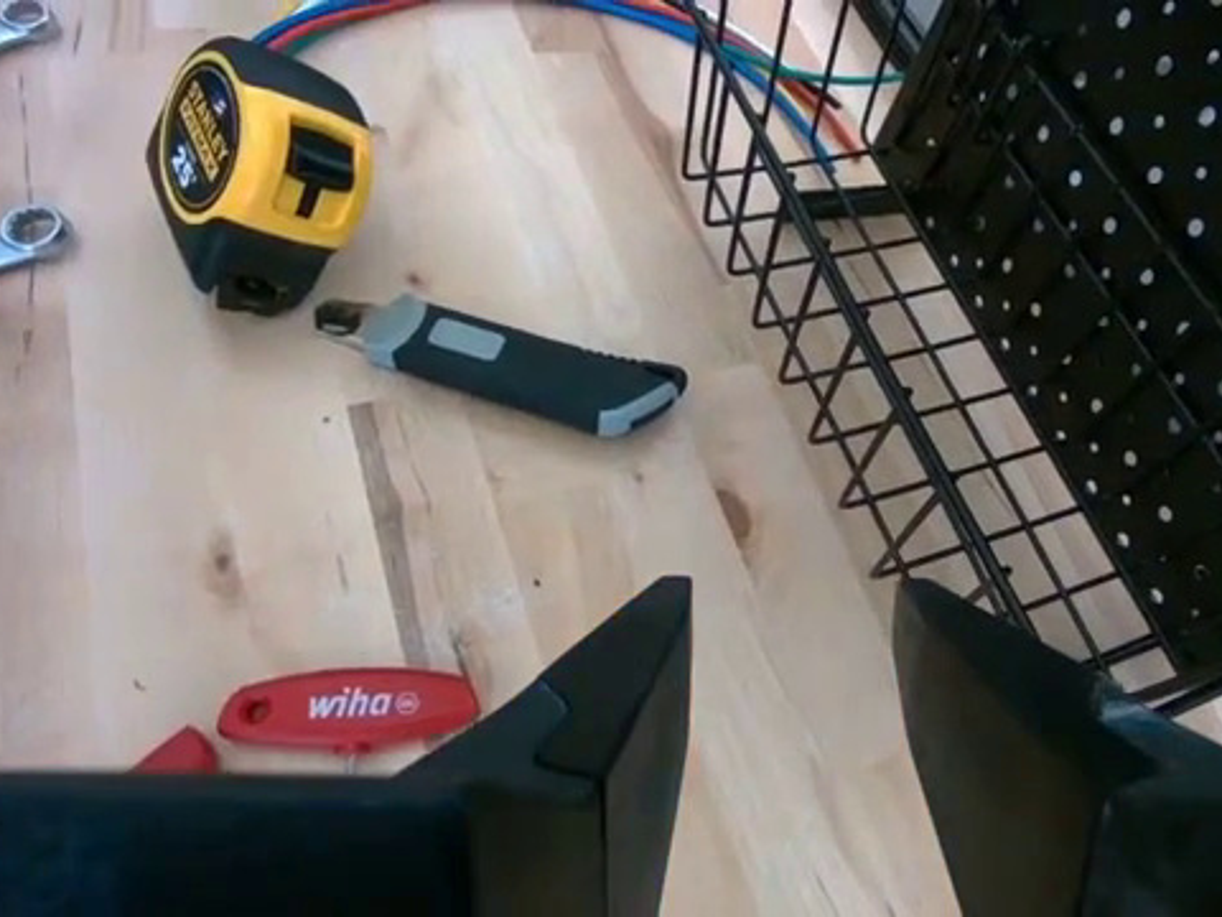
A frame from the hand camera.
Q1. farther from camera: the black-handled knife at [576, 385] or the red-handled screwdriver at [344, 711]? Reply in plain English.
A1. Of the black-handled knife at [576, 385] and the red-handled screwdriver at [344, 711], the one with the larger depth is the black-handled knife.

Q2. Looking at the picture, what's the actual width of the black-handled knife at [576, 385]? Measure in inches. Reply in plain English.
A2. The black-handled knife at [576, 385] is approximately 1.2 in in width.

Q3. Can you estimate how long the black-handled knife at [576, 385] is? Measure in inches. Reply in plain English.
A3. At its longest, the black-handled knife at [576, 385] measures roughly 5.8 in.

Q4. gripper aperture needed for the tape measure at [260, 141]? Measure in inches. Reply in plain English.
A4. The estimated width of the tape measure at [260, 141] is 3.3 in.

